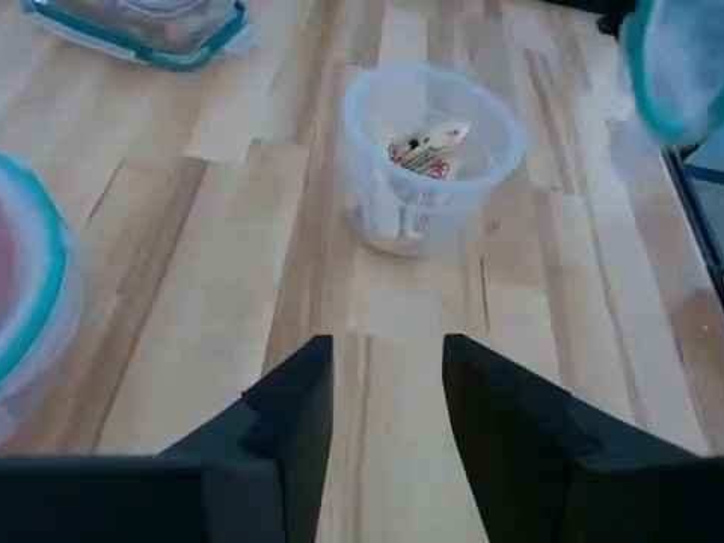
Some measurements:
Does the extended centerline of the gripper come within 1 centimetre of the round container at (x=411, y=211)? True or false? false
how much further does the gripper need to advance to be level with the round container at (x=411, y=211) Around 20.1 centimetres forward.
